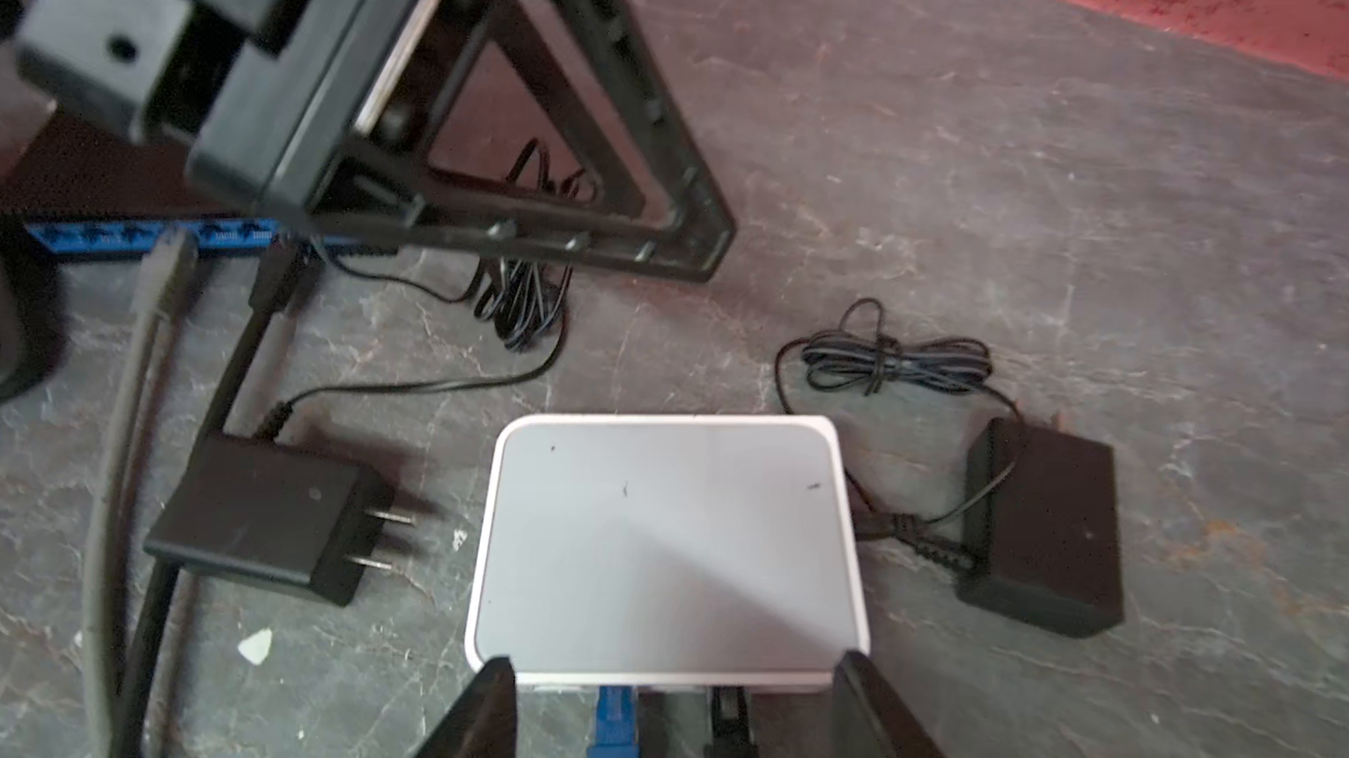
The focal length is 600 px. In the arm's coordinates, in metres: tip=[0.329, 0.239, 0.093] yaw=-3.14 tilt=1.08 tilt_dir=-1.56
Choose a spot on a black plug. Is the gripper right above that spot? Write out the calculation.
Black plug: pixel (733, 742)
Spot straight below the gripper: (666, 733)
Gap right in the image ≈ 0.016 m
Gap up in the image ≈ -0.003 m
Image right, in the arm's axes = (cos(yaw), sin(yaw)) = (cos(-3.14), sin(-3.14)) = (-1.000, -0.002)
Image up, in the arm's axes = (-sin(yaw), cos(yaw)) = (0.002, -1.000)
Move = gap right · image right + gap up · image up = 0.016 · (-1.000, -0.002) + (-0.003) · (0.002, -1.000) = (-0.016, 0.003) m
Goal = tip + move = (0.329, 0.239) + (-0.016, 0.003) = (0.313, 0.242) m
Length of the move = √((-0.016)² + 0.003²) = 0.016 m
Lined up (within 0.02 m)? 0.016 < 0.02, so yes
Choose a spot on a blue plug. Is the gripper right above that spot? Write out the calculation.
Blue plug: pixel (614, 737)
Spot straight below the gripper: (666, 733)
Gap right in the image ≈ -0.013 m
Gap up in the image ≈ -0.001 m
Image right, in the arm's axes = (cos(yaw), sin(yaw)) = (cos(-3.14), sin(-3.14)) = (-1.000, -0.002)
Image up, in the arm's axes = (-sin(yaw), cos(yaw)) = (0.002, -1.000)
Move = gap right · image right + gap up · image up = -0.013 · (-1.000, -0.002) + (-0.001) · (0.002, -1.000) = (0.013, 0.001) m
Goal = tip + move = (0.329, 0.239) + (0.013, 0.001) = (0.342, 0.240) m
Length of the move = √(0.013² + 0.001²) = 0.013 m
Lined up (within 0.02 m)? 0.013 < 0.02, so yes
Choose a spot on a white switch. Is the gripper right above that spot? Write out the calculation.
White switch: pixel (668, 549)
Spot straight below the gripper: (666, 733)
Gap right in the image ≈ 0.001 m
Gap up in the image ≈ 0.039 m
Image right, in the arm's axes = (cos(yaw), sin(yaw)) = (cos(-3.14), sin(-3.14)) = (-1.000, -0.002)
Image up, in the arm's axes = (-sin(yaw), cos(yaw)) = (0.002, -1.000)
Move = gap right · image right + gap up · image up = 0.001 · (-1.000, -0.002) + 0.039 · (0.002, -1.000) = (-0.001, -0.039) m
Goal = tip + move = (0.329, 0.239) + (-0.001, -0.039) = (0.328, 0.200) m
Length of the move = √((-0.001)² + (-0.039)²) = 0.039 m
Lined up (within 0.02 m)? 0.039 ≥ 0.02, so no
